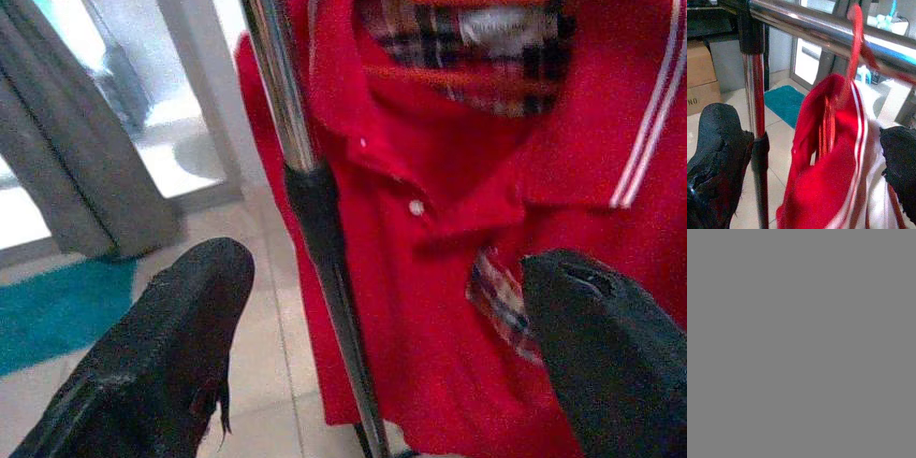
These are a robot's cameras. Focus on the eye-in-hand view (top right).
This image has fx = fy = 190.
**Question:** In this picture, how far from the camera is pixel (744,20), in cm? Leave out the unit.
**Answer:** 16.4

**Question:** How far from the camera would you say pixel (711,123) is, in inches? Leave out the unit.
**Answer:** 3.2

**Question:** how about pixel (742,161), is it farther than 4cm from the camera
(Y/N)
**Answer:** Y

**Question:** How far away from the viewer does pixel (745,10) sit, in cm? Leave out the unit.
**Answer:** 15.7

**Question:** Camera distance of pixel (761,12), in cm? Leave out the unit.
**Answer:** 14.7

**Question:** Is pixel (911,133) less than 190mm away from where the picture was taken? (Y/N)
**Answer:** Y

